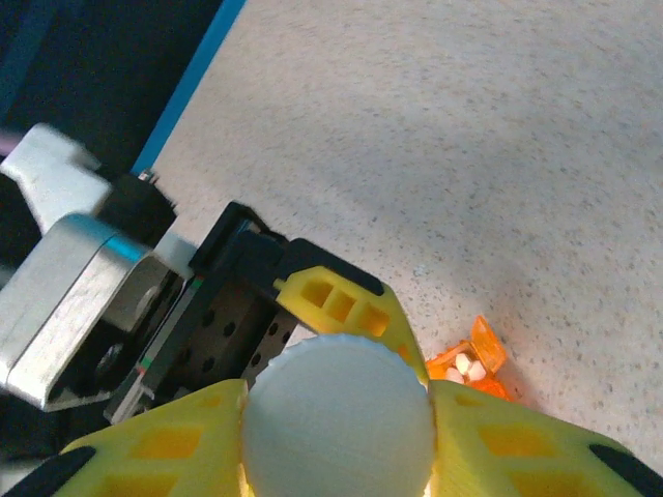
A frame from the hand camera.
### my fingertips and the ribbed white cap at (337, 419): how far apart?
13 mm

